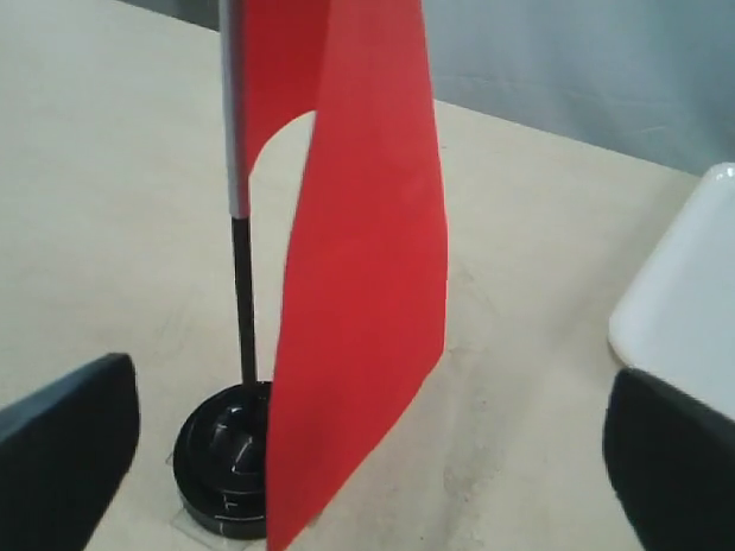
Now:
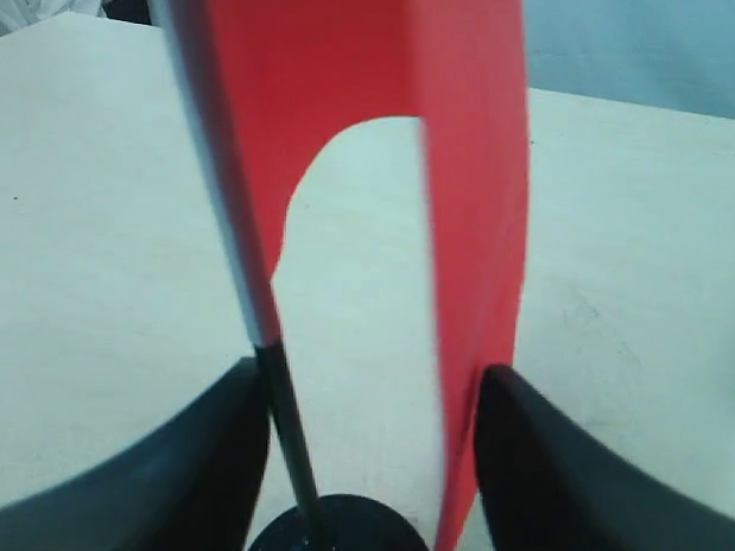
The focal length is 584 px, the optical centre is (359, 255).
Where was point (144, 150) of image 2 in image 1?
[107, 116]
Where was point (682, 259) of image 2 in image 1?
[542, 245]
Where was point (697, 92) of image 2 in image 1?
[601, 127]
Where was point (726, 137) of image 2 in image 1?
[593, 159]
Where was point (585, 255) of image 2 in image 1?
[472, 236]
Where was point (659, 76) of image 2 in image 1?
[571, 110]
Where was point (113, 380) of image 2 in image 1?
[80, 298]
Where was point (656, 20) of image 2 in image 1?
[572, 60]
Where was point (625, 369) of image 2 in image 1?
[486, 317]
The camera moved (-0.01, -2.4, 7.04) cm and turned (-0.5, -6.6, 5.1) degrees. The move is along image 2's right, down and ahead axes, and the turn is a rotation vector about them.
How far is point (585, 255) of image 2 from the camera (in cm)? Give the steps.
In image 1: (472, 236)
Lens distortion: small
With the camera's turn undone = (472, 236) rotated by (0.5, 6.6, -5.1) degrees = (541, 217)
Shift in x = 541 − 585 = -44 px
Pixels from centre = 541 − 359 = 182 px
Depth = (focal length × move right − pixels from centre × move ahead) ÷ shift = (584 × (-0.01) − 182 × 7.04) ÷ (-44) = (-5.84 − 1281.28) ÷ (-44) = -1287.12 ÷ (-44) = 29.3 cm
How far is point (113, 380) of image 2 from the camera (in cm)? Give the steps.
In image 1: (80, 298)
Lens distortion: small
With the camera's turn undone = (80, 298) rotated by (0.5, 6.6, -5.1) degrees = (163, 312)
Shift in y = 312 − 380 = -68 px
Pixels from centre = 312 − 255 = 57 px
Depth = (focal length × move down − pixels from centre × move ahead) ÷ shift = (584 × (-2.4) − 57 × 7.04) ÷ (-68) = (-1401.6 − 401.28) ÷ (-68) = -1802.88 ÷ (-68) = 26.5 cm
